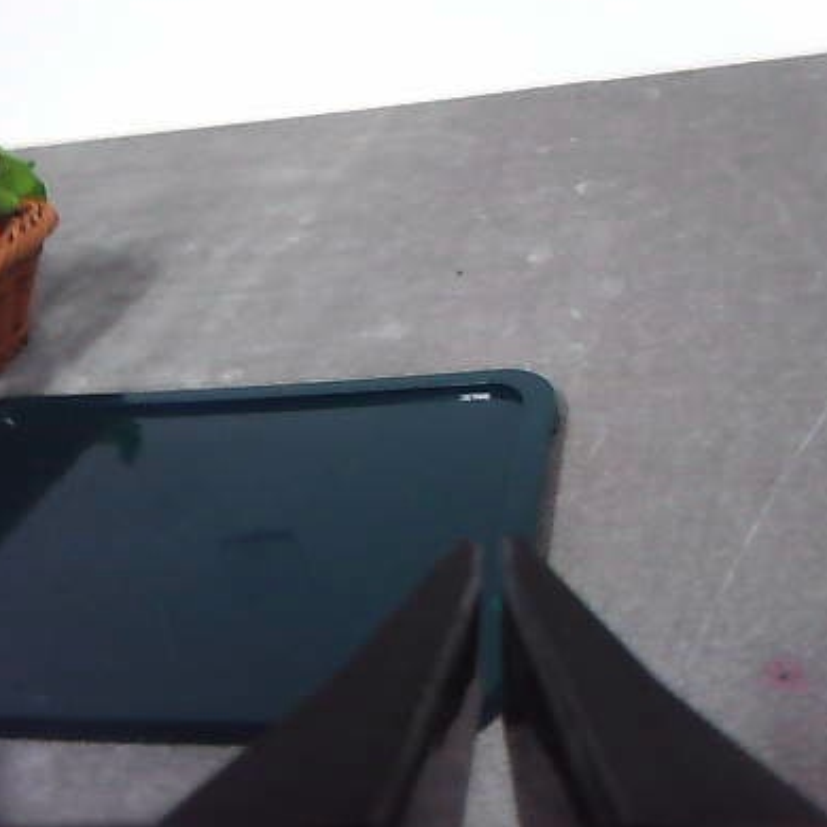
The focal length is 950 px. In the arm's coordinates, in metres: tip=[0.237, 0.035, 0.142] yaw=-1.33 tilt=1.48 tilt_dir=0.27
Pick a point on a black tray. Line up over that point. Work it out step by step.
Black tray: at (194, 552)
Going straight down, the gripper lands: below the picture
Offset right in the picture ≈ -0.127 m
Offset up in the picture ≈ 0.162 m
Picture right, in the arm's axes = (cos(yaw), sin(yaw)) = (cos(-1.33), sin(-1.33)) = (0.238, -0.971)
Picture up, in the arm's axes = (-sin(yaw), cos(yaw)) = (0.971, 0.238)
Move = offset right × picture right + offset up × picture up = -0.127 × (0.238, -0.971) + 0.162 × (0.971, 0.238) = (0.127, 0.162) m
New position = tip + move = (0.237, 0.035) + (0.127, 0.162) = (0.364, 0.197) m
Distance to move = √(0.127² + 0.162²) = 0.206 m
Lined up already (within 0.02 m)? 0.206 ≥ 0.02, so no
